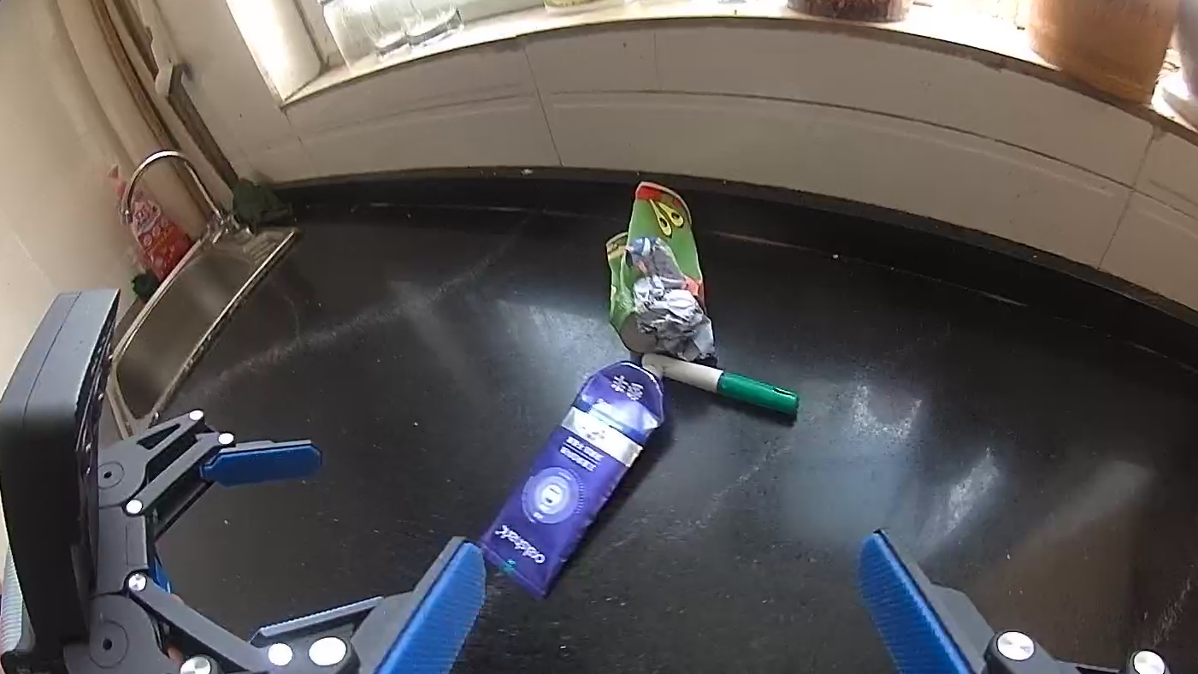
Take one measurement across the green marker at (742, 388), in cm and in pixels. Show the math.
Actual size ≈ 9.8 cm
Endpoints: (642, 358), (797, 405)
Size in the image = √((797 - 642)² + (405 - 358)²) = 162 px
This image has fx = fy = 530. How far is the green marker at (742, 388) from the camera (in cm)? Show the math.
Depth = focal length · actual size / size in the image = 530 · 9.8 / 162 = 32.1 cm
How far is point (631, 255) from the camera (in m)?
0.298
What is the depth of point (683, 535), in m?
0.273
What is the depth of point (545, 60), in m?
0.336
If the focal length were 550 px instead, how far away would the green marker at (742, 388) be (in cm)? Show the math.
Depth = focal length · actual size / size in the image = 550 · 9.8 / 162 = 33.3 cm
